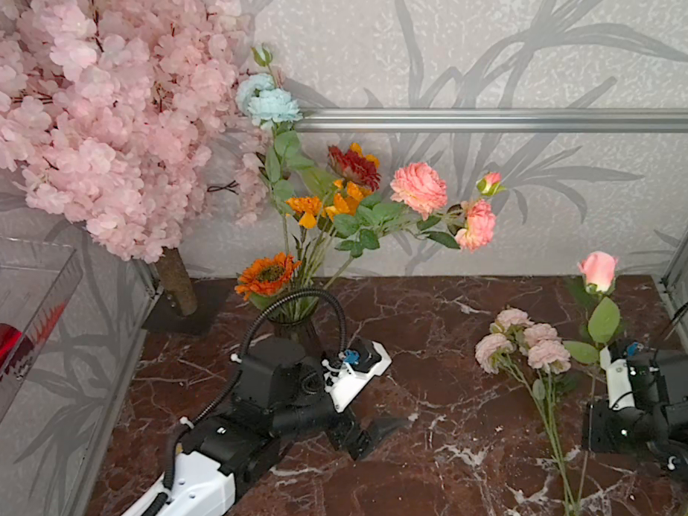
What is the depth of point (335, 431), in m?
0.696
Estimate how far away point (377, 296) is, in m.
1.211
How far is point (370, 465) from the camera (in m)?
0.955
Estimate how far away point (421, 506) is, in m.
0.906
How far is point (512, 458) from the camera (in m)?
0.958
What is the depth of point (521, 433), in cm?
99.0
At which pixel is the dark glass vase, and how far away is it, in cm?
(287, 339), 63.7 cm
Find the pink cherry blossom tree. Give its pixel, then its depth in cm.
(143, 139), 80.7 cm
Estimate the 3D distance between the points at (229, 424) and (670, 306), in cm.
103.1
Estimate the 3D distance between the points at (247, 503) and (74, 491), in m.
0.329
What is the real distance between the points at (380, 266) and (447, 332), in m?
0.231
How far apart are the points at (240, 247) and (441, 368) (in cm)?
52.1
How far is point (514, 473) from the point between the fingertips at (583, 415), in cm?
19.9
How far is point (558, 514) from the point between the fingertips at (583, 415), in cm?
20.1
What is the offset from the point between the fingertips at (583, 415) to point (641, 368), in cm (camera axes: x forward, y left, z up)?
-19.7, 0.6, 8.2
